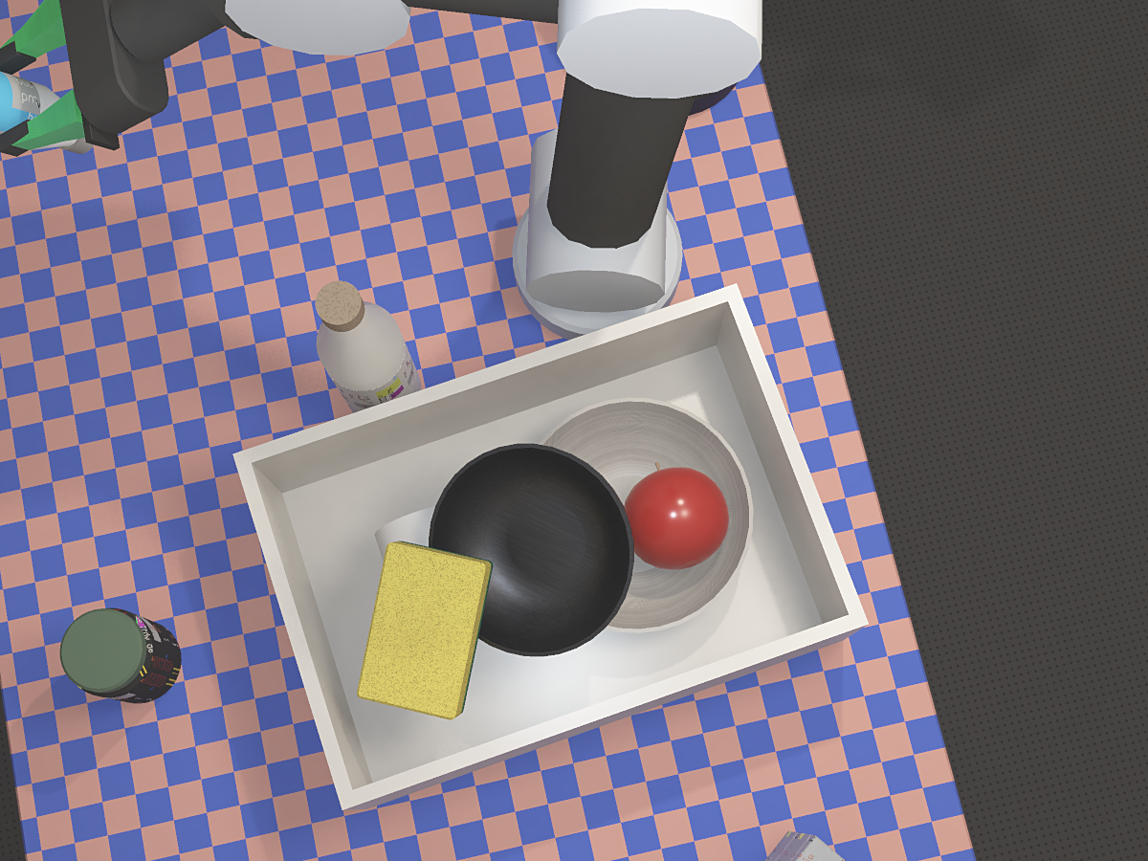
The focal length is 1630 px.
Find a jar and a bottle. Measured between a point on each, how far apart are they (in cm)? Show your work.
Jar: at (120, 655), depth: about 113.5 cm
Bottle: at (363, 348), depth: about 111.4 cm
Gap in the image plane: about 27.4 cm
Depth gap = 113.5 - 111.4 = 2.1 cm
Distance = sqrt(gap in the image plane^2 + depth gap^2) = sqrt(27.4^2 + 2.1^2) = 27.5 cm
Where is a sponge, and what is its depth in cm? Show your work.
Pixel: (425, 629)
Edges: (408, 709), (440, 550)
Size in pixels = sqrt((440 - 408)^2 + (709 - 550)^2) = 162 px
Real size: about 11.2 cm
Depth = focal length * real size / size in pixels = 1630 * 11.2 / 162 = 112.7 cm
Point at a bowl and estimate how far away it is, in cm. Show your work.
Pixel: (539, 545)
Edges: (486, 452), (588, 641)
Size in pixels = sqrt((588 - 486)^2 + (641 - 452)^2) = 215 px
Real size: about 14.9 cm
Depth = focal length * real size / size in pixels = 1630 * 14.9 / 215 = 113.0 cm
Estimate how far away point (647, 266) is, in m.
1.161
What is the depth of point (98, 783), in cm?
122.2
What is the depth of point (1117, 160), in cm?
201.5
